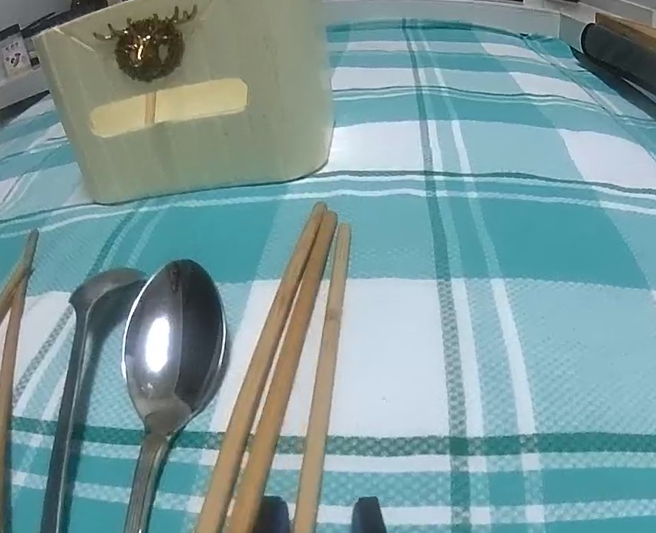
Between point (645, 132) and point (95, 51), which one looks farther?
point (645, 132)

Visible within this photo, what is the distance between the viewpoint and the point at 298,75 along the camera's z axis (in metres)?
0.239

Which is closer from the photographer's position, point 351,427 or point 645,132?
point 351,427

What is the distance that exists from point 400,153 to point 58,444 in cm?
24.0

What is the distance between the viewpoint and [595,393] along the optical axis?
137mm

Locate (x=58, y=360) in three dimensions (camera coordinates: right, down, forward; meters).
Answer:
(-0.113, 0.034, 0.174)

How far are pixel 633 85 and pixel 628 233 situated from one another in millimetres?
331

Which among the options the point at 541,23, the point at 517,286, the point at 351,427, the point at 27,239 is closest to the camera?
the point at 351,427

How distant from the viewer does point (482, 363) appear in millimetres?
152

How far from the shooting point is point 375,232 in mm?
219

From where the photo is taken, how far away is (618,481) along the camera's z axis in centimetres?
11.1

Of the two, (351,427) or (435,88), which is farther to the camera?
(435,88)

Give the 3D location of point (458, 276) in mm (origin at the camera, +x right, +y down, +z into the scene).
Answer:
(53, 3, 190)

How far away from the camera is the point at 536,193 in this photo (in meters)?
0.242

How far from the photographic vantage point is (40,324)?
0.195 metres

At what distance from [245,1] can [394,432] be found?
204 mm

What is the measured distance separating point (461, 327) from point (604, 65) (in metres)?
0.500

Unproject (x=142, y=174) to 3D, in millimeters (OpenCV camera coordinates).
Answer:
(-109, -60, 268)

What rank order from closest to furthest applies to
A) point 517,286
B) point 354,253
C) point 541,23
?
point 517,286 < point 354,253 < point 541,23

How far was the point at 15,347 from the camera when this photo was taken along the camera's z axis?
0.183 metres

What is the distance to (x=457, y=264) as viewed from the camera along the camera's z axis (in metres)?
0.196

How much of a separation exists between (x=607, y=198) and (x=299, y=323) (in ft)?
0.632

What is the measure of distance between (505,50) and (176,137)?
0.476 metres
